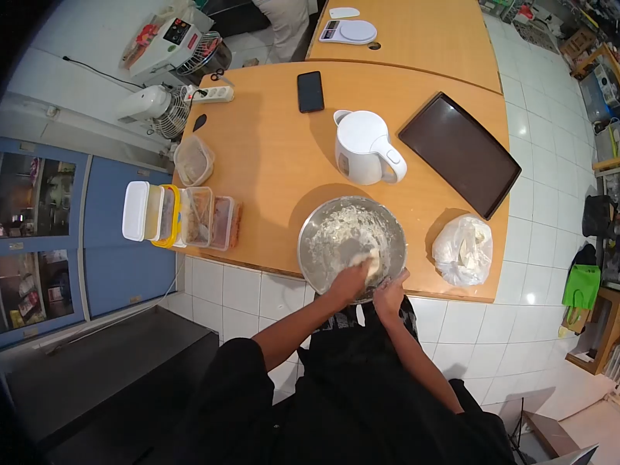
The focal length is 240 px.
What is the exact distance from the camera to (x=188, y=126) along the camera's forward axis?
0.78m

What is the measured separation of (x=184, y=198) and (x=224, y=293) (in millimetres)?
1091

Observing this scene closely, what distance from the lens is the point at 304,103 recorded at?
2.224 feet

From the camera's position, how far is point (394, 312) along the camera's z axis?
47.8cm

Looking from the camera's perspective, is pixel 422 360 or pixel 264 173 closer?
pixel 422 360

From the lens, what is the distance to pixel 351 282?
1.761 ft

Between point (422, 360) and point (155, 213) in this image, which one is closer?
point (422, 360)

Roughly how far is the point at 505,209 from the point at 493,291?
26.2cm

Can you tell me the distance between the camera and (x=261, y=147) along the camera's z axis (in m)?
0.72

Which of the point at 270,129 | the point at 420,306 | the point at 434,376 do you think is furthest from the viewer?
the point at 420,306

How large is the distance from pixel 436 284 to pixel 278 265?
1.536 ft

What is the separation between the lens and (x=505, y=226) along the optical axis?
0.54 meters

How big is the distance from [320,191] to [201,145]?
449mm

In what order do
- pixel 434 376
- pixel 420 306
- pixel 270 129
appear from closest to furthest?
pixel 434 376 → pixel 270 129 → pixel 420 306

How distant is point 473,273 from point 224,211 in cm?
72.6

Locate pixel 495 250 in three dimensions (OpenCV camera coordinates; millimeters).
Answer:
(547, 49, 549)

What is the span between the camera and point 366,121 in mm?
448

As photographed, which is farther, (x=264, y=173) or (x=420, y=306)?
(x=420, y=306)

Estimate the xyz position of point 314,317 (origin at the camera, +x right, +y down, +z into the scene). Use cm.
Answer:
(0.8, 17.7, 47.5)

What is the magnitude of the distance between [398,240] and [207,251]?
60.7 cm

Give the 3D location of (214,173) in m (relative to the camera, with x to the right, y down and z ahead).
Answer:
(-0.336, -0.206, 0.769)

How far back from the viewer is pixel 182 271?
5.151 ft

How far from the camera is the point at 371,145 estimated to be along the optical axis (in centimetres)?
44.3
